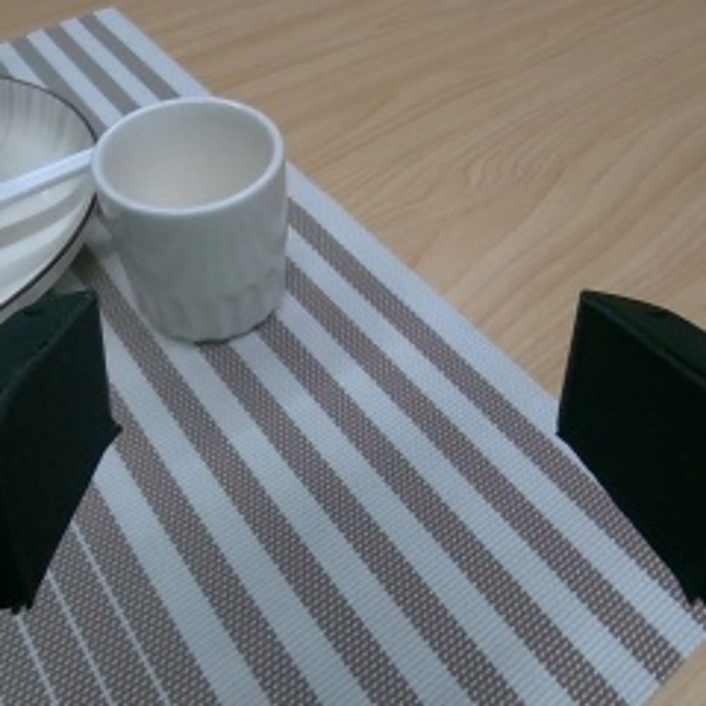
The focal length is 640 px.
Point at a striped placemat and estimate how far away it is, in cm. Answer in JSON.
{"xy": [345, 542], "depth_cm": 20.3}
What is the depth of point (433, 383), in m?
0.238
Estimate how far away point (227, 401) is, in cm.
23.5
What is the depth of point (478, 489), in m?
0.213
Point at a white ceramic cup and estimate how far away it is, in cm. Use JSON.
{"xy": [189, 154], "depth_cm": 24.0}
